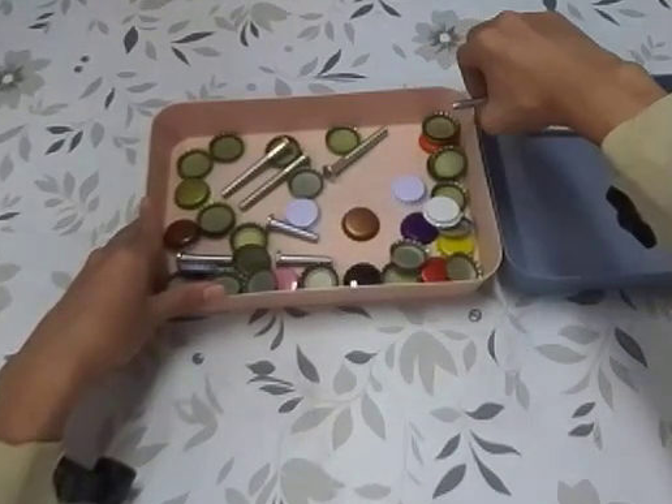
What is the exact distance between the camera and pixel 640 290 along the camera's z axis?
52.9 cm

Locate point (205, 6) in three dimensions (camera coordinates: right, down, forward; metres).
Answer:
(-0.134, -0.253, 0.686)

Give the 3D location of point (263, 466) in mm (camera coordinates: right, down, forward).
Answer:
(-48, 142, 473)

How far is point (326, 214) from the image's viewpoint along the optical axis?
0.557m

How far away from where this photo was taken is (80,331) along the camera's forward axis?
41.3 centimetres

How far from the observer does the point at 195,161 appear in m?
0.585

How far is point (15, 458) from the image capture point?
37.6cm

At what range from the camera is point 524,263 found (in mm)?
539

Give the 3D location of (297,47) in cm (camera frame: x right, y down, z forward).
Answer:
(-3.7, -20.0, 65.5)

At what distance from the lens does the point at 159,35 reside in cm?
66.8

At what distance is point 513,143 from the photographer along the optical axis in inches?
23.18

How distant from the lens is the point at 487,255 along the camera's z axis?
537 mm
